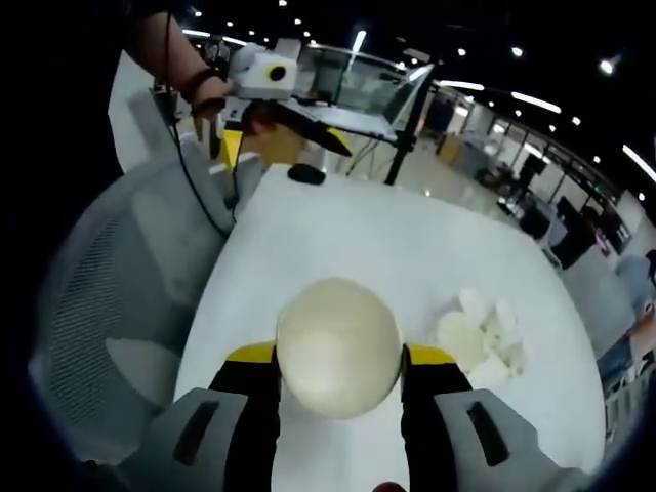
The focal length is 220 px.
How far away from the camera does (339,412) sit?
0.251 feet

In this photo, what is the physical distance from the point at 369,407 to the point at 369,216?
17.03 inches

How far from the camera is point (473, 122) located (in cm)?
399.0

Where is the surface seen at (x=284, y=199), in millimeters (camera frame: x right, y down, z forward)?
(-118, -109, 454)

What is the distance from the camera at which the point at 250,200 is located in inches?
16.68

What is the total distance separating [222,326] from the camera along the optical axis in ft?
0.747

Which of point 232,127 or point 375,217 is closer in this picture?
point 232,127

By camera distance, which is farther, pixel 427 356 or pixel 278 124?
pixel 278 124

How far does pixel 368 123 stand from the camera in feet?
1.968

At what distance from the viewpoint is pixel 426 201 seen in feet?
2.118

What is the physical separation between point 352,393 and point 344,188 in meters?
0.526

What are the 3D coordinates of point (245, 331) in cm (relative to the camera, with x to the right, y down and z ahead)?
(-11.3, 10.0, 23.3)

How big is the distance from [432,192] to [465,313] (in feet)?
9.734

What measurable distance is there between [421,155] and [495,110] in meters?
2.593

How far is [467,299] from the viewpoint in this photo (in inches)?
9.62

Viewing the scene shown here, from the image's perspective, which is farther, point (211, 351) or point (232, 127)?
point (211, 351)

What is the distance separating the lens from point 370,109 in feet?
15.397

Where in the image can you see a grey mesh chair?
(118, 306)
